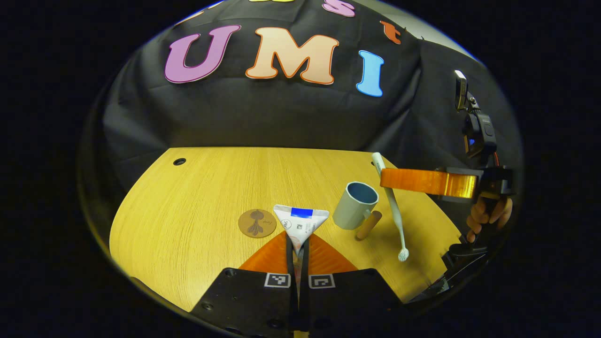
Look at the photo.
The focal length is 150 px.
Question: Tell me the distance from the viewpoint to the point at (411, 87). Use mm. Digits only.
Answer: 556

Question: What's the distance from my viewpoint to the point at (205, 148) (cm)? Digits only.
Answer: 53

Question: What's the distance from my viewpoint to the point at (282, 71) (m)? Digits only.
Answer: 0.45

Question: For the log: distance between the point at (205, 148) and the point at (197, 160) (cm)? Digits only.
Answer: 13

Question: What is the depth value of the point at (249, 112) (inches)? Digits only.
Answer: 21

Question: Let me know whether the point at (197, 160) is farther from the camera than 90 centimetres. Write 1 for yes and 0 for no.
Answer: 0

